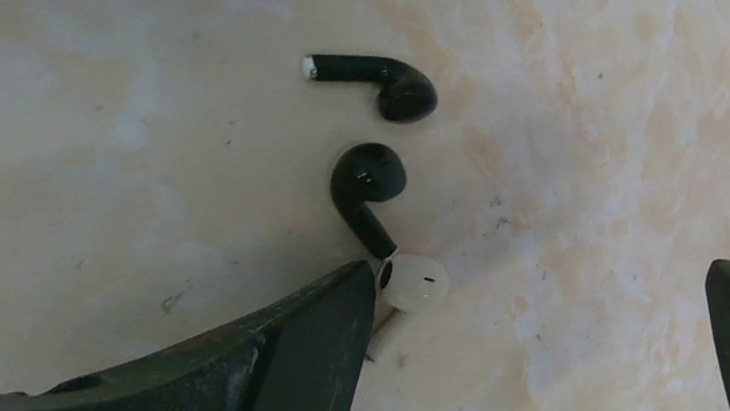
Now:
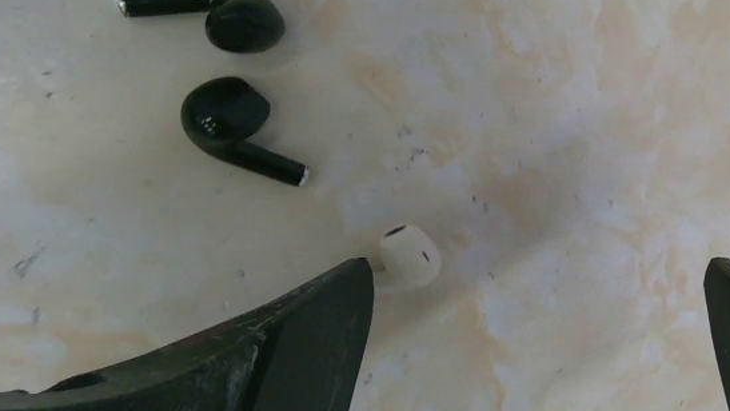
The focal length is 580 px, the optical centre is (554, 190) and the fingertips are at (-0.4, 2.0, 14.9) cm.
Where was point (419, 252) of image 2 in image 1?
[490, 314]
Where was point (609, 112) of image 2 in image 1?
[645, 198]
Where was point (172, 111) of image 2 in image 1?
[324, 167]
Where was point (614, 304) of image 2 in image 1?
[623, 369]
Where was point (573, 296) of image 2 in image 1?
[594, 360]
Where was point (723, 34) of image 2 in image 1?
out of view
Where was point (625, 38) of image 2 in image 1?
[665, 136]
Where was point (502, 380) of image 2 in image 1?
out of view
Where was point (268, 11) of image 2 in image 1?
[430, 90]
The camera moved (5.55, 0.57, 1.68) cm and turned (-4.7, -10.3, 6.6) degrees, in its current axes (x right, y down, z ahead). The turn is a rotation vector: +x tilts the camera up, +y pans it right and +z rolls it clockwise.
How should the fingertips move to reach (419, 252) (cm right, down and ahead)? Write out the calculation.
In image 1: (490, 314)
Lens distortion: small
With the camera's turn undone = (490, 314) rotated by (4.7, 10.3, -6.6) degrees = (606, 265)
Shift in x = 606 − 419 = 187 px
Pixels from centre = 606 − 554 = 52 px
Depth = (focal length × move right − pixels from centre × move ahead) / shift = (580 × 5.55 − 52 × 1.68) / 187 = (3219 − 87.36) / 187 = 3131.64 / 187 = 16.7 cm
Right of the camera = (x − centre x) × depth / focal length = (419 − 554) × 16.7 / 580 = -3.9 cm
Down from the camera = (y − centre y) × depth / focal length = (252 − 190) × 16.7 / 580 = 1.8 cm
Offset = (right, down, depth) − fingertips = (-3.9, 1.8, 16.7) − (-0.4, 2.0, 14.9) = (-3.5, -0.2, 1.8) cm
Between the fingers? maybe
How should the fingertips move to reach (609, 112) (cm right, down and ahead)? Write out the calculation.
In image 1: (645, 198)
Lens distortion: small
With the camera's turn undone = (645, 198) rotated by (4.7, 10.3, -6.6) degrees = (754, 132)
Shift in x = 754 − 609 = 145 px
Pixels from centre = 754 − 554 = 200 px
Depth = (focal length × move right − pixels from centre × move ahead) / shift = (580 × 5.55 − 200 × 1.68) / 145 = (3219 − 336) / 145 = 2883 / 145 = 19.9 cm
Right of the camera = (x − centre x) × depth / focal length = (609 − 554) × 19.9 / 580 = 1.9 cm
Down from the camera = (y − centre y) × depth / focal length = (112 − 190) × 19.9 / 580 = -2.7 cm
Offset = (right, down, depth) − fingertips = (1.9, -2.7, 19.9) − (-0.4, 2.0, 14.9) = (2.3, -4.7, 5.0) cm
Between the fingers? no
